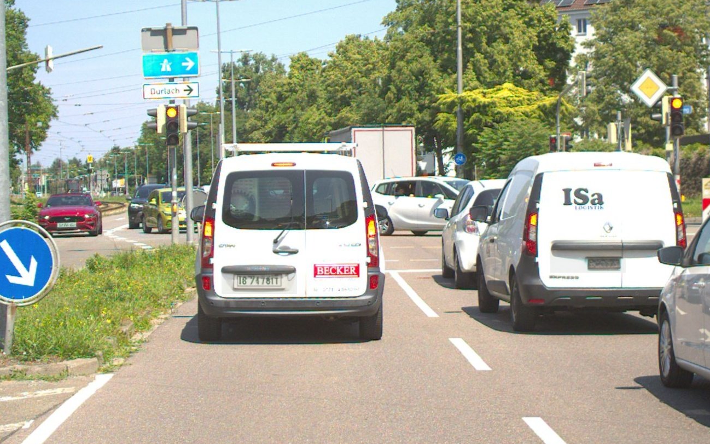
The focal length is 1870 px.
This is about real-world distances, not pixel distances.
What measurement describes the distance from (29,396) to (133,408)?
112 cm

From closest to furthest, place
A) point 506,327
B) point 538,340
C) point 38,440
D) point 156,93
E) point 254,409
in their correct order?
1. point 38,440
2. point 254,409
3. point 538,340
4. point 506,327
5. point 156,93

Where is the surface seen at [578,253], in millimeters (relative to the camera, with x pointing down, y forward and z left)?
(304, 18095, -2158)

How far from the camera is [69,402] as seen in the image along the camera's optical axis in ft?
42.6

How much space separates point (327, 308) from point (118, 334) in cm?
233

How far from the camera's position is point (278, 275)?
17.2m

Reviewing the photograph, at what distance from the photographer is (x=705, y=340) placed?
1275 centimetres

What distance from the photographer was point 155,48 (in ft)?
128

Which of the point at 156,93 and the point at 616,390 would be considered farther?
the point at 156,93

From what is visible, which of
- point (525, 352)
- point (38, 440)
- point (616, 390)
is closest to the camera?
point (38, 440)

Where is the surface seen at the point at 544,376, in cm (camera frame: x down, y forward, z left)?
(118, 1456, -147)

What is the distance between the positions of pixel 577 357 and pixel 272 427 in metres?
5.06

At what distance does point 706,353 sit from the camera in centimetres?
1267

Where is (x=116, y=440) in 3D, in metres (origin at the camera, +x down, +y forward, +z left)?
(1.29, 11.12, 1.41)

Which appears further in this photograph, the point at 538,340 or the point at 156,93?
the point at 156,93

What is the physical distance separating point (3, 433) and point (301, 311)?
592 cm

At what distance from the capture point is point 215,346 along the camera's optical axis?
56.4 feet

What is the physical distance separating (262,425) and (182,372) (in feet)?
10.9

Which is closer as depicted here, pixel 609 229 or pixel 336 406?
pixel 336 406

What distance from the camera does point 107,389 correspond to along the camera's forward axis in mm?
13667

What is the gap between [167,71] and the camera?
3894 cm

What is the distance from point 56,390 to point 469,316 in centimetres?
792

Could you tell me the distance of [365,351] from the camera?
16.6 m
